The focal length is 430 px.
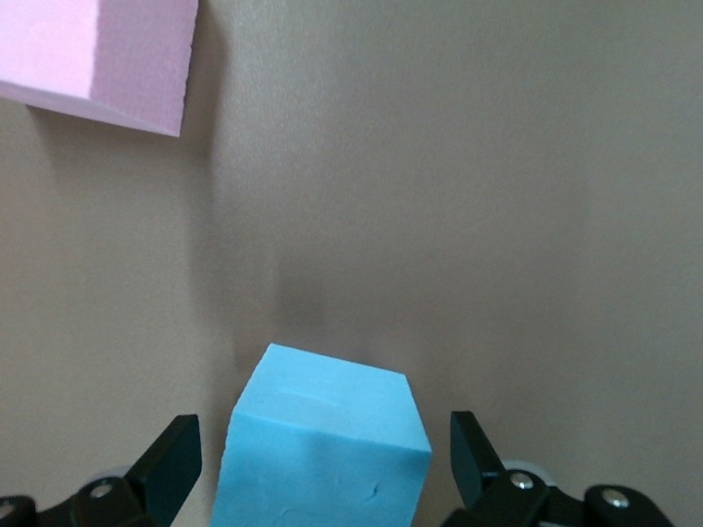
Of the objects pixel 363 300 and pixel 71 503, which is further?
pixel 363 300

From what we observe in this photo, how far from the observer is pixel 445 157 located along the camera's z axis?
0.172 metres

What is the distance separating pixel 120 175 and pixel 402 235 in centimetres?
11.8

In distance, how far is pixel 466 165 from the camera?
0.172m

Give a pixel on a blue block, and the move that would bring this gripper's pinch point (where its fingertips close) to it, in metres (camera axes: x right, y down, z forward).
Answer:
(320, 450), offset (0.001, -0.006, -0.041)

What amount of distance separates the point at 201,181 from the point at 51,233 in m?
0.067

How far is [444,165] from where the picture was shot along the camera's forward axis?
0.565ft

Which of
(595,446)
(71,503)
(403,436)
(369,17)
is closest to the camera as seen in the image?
(71,503)

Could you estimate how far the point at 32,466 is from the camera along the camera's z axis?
0.619 ft

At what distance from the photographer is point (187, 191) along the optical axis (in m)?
0.173

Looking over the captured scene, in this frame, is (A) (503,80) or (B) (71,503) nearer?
(B) (71,503)

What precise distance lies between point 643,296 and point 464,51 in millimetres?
128

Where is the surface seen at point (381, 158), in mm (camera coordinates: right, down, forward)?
(11, -43, 172)

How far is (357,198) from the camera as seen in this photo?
0.174 meters

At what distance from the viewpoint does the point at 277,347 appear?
179 millimetres

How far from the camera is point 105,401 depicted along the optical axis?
185 mm

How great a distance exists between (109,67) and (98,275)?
0.303 feet

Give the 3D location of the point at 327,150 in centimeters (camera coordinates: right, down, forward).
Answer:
(-1.1, -4.6, 17.1)
